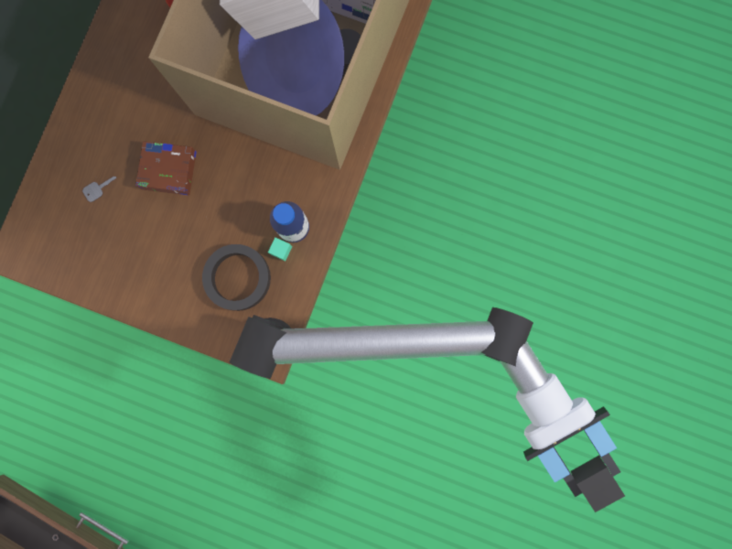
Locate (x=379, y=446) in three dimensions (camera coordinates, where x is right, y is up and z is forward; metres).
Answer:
(0.033, -0.435, 1.683)

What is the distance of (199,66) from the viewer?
40.84 inches

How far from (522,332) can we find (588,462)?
0.197 meters

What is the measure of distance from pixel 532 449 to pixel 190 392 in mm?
1097

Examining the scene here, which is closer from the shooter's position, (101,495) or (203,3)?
(203,3)

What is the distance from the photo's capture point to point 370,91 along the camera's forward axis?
1.082m

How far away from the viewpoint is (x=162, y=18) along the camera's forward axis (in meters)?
1.128

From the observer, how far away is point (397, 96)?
5.848 feet

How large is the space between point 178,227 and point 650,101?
1310 mm

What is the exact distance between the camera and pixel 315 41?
3.388 feet

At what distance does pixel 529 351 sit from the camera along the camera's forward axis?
0.814 m

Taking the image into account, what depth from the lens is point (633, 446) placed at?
166.7 centimetres

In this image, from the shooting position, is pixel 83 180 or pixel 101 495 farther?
pixel 101 495

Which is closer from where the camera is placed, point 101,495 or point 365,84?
point 365,84

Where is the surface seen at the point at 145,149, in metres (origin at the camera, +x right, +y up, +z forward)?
(-0.356, 0.201, 1.073)

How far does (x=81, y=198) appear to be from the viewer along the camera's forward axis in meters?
1.097

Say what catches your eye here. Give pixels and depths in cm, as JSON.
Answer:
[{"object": "cube", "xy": [280, 249], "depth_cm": 105.2}, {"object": "key", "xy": [95, 189], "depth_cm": 109.5}, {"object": "bottle", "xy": [289, 221], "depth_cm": 97.3}]

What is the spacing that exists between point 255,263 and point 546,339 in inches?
36.46
